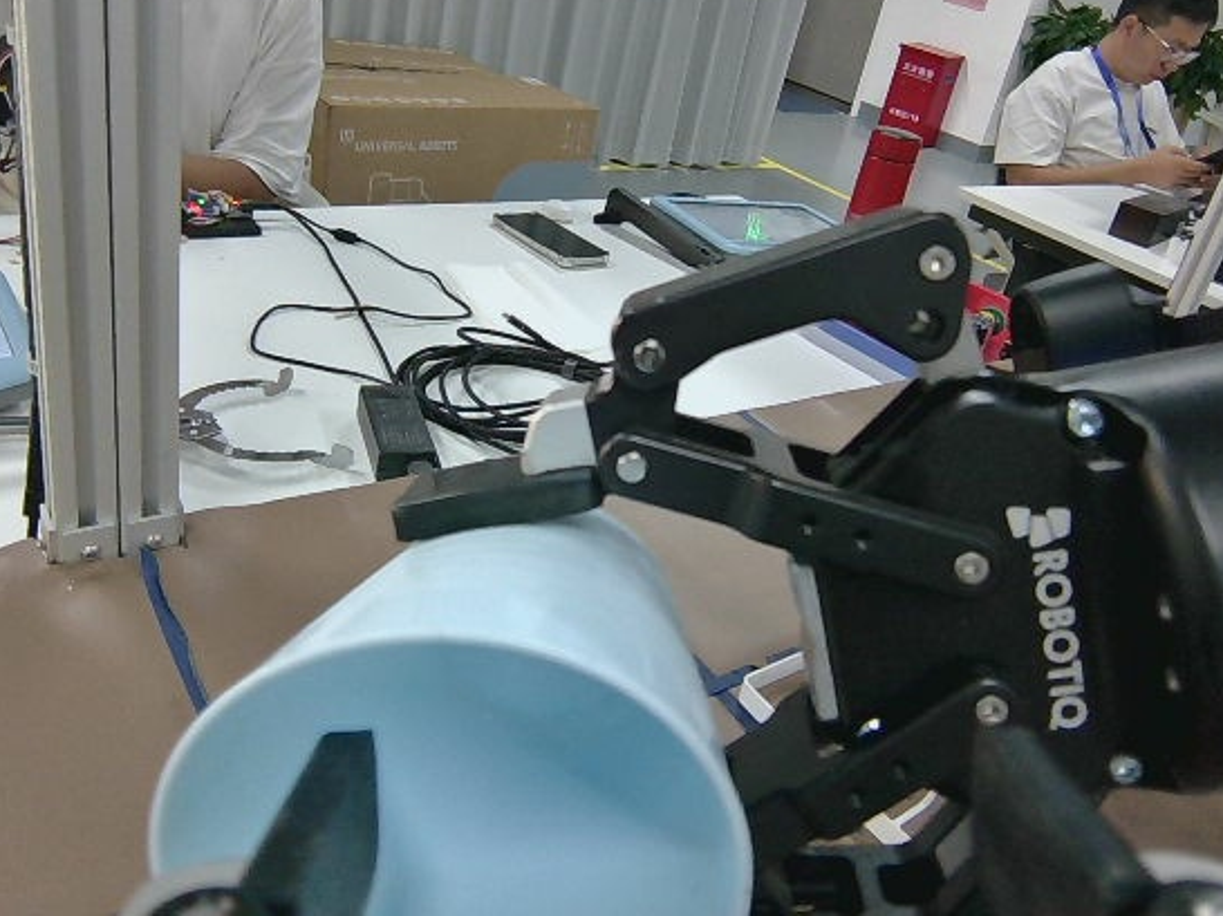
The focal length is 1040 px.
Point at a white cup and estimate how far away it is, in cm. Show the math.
Location: (514, 664)
Edge pixels: (202, 713), (708, 713)
Size in the image = 708 − 202 = 506 px
Real size ≈ 6.9 cm
Depth = focal length × real size ÷ size in the image = 1040 × 6.9 ÷ 506 = 14.2 cm
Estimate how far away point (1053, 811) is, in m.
0.123
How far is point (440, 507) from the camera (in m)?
0.179
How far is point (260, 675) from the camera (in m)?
0.138
